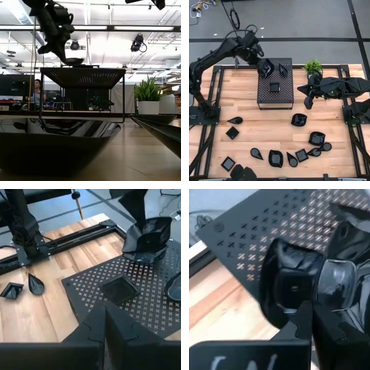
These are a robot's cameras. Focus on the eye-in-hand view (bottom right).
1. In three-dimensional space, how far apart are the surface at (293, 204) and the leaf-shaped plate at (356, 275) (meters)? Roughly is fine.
0.11 m
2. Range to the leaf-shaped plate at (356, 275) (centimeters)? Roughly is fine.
16 cm
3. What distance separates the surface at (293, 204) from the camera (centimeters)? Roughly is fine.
20 cm
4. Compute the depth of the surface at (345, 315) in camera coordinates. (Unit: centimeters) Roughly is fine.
16 cm
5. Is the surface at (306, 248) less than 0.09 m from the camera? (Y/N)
N
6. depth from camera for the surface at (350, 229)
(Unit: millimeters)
173 mm
